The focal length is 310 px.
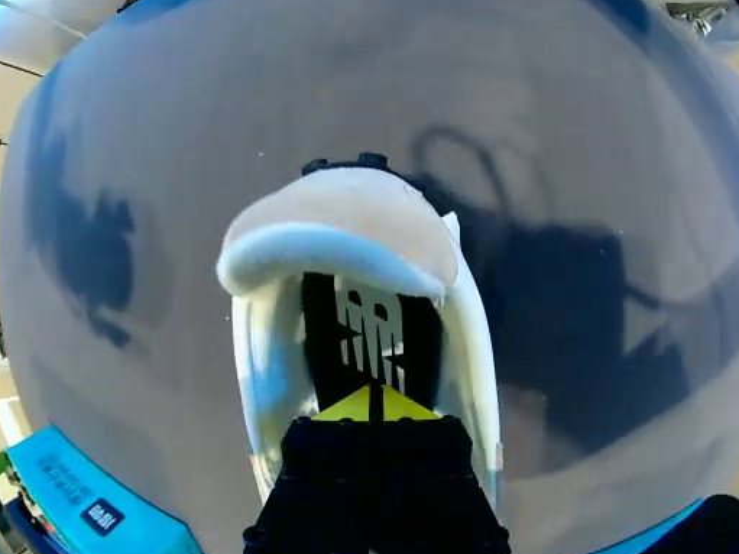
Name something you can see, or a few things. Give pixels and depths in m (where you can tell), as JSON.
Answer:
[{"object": "shoe", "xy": [337, 227]}, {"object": "black printed insole", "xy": [359, 336], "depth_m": 0.130}]

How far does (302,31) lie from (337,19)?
0.03 m

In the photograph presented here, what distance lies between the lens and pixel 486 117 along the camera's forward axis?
6.04 inches

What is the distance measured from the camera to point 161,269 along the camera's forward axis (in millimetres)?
189

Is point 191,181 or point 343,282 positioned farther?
point 191,181

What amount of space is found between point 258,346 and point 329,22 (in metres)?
0.21

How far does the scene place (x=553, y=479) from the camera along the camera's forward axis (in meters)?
0.17

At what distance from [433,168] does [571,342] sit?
13.8cm

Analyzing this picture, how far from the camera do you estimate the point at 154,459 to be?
218 mm

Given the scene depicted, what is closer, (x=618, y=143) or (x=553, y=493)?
(x=618, y=143)

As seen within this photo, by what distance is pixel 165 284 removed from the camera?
0.19 meters

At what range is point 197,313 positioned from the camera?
188mm

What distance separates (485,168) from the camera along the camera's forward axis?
157 millimetres

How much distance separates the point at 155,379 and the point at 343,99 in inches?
10.17

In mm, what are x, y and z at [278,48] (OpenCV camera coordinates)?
(-65, -159, 163)

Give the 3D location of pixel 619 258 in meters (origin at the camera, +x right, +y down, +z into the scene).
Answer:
(0.163, -0.011, 0.150)

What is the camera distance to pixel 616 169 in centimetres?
14.4

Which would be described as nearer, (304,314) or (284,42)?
(304,314)
